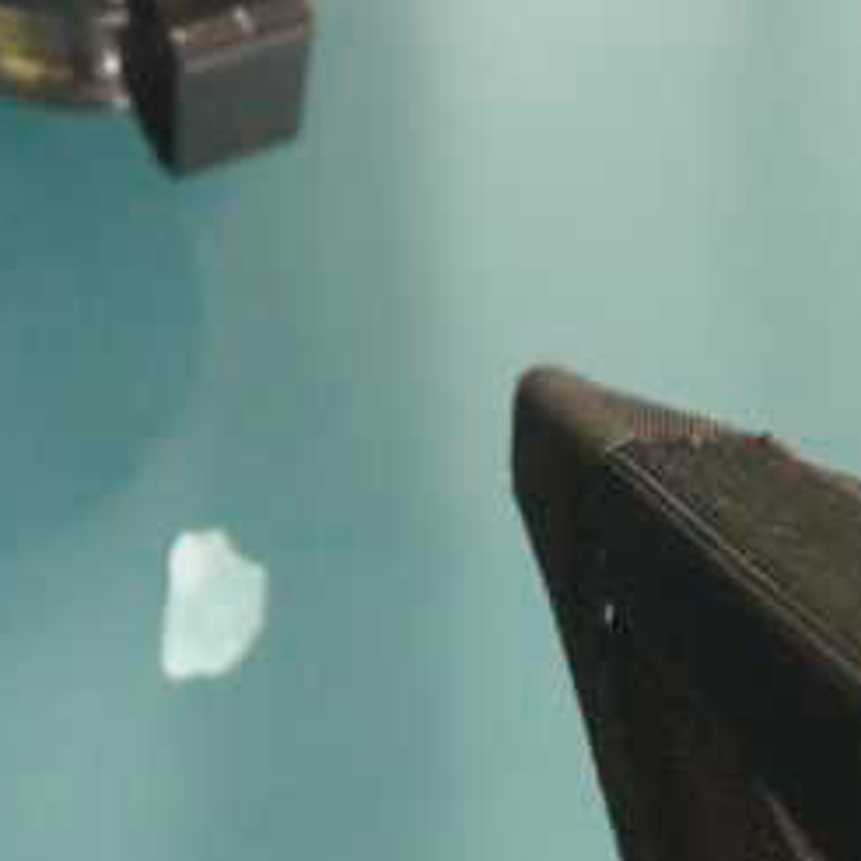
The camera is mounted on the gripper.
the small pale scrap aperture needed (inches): 0.5
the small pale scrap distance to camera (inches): 10.8
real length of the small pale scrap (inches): 0.7
